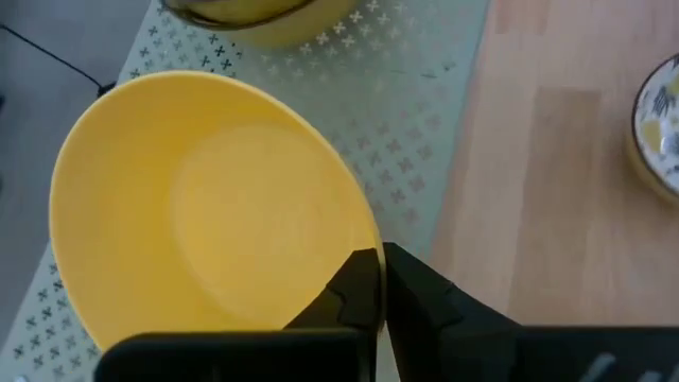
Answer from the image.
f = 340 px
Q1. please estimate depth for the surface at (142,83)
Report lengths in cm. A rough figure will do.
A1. 10 cm from the camera.

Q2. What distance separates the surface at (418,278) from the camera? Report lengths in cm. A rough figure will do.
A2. Around 8 cm.

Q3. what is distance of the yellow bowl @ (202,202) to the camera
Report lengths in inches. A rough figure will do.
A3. 6 in from the camera.

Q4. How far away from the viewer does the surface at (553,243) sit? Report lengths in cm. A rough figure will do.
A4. The camera is 27 cm from the surface at (553,243).

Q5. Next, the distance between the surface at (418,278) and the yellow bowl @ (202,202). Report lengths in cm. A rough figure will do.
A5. Best guess: 10 cm.

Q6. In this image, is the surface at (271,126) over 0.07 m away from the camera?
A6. Yes

